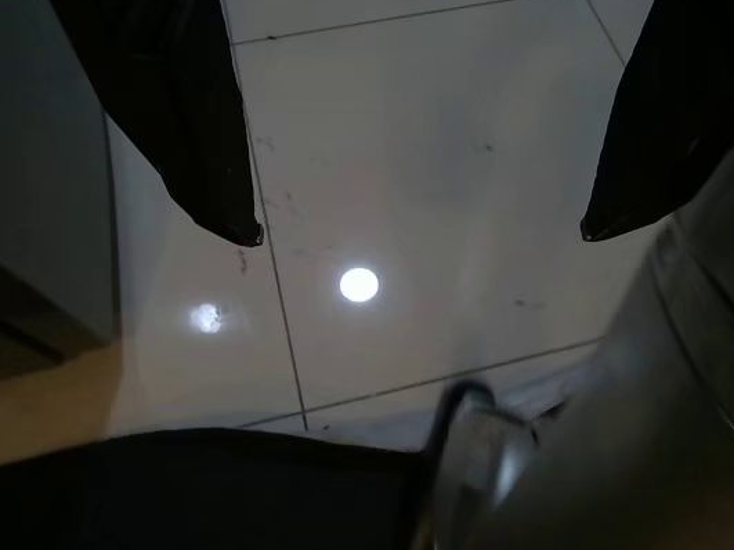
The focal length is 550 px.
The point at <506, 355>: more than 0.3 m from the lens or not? yes
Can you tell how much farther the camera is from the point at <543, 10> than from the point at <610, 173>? It's 0.766 m deeper.
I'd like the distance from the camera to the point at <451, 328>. Maybe 0.667 m.
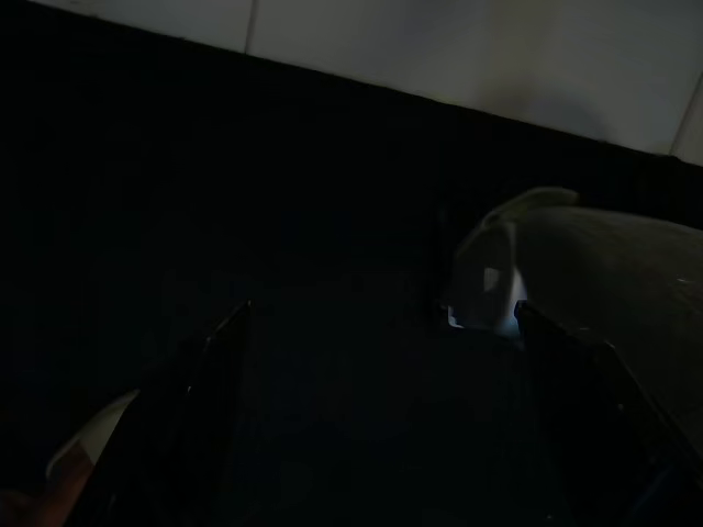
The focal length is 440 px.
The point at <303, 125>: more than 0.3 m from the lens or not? yes
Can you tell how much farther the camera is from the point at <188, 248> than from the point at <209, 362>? It's 0.513 m deeper.
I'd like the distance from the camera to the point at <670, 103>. Maybe 0.565 m.
